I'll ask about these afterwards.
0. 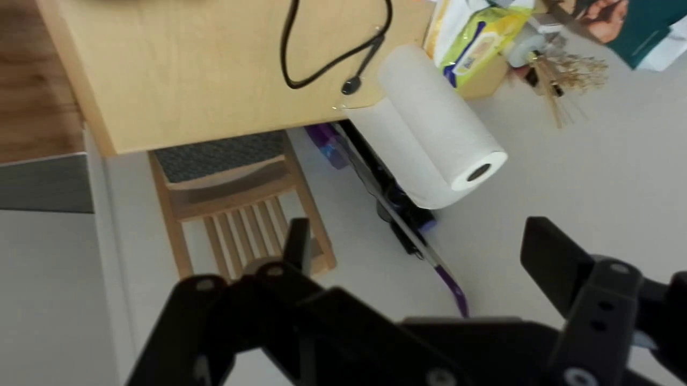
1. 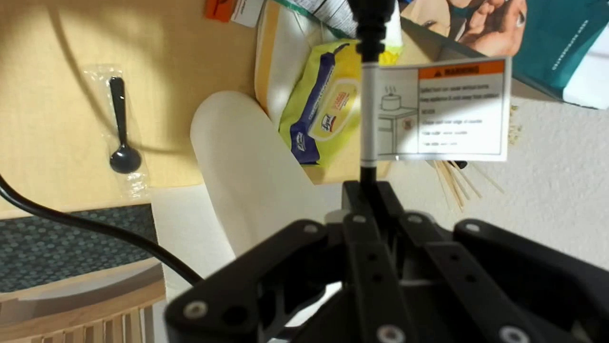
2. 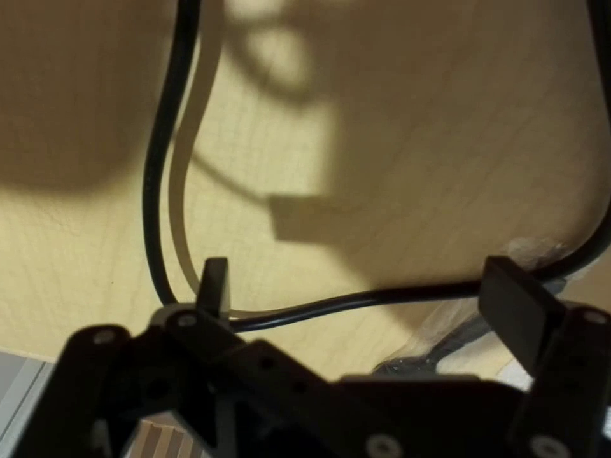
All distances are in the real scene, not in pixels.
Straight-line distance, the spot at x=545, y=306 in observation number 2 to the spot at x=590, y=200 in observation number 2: 0.10 meters.
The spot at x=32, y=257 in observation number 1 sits 0.84 meters from the camera.
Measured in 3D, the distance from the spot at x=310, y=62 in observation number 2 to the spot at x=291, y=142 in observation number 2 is 0.04 meters.
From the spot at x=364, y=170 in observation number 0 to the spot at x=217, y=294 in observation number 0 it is 1.46 meters.
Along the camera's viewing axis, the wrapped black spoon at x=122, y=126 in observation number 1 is 0.43 meters out.
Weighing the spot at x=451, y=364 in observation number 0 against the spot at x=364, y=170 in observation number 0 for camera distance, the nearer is the spot at x=451, y=364 in observation number 0.
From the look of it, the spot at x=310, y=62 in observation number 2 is 0.18 meters from the camera.
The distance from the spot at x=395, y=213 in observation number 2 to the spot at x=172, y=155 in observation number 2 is 0.11 meters.
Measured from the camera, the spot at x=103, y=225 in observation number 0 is 1.28 meters away.
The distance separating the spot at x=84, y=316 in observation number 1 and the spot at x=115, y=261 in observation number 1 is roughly 0.17 meters.
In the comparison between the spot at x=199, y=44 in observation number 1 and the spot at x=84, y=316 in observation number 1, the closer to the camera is the spot at x=199, y=44 in observation number 1.
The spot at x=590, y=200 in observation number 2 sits 0.20 meters from the camera.
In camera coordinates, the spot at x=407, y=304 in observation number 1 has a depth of 0.09 meters.
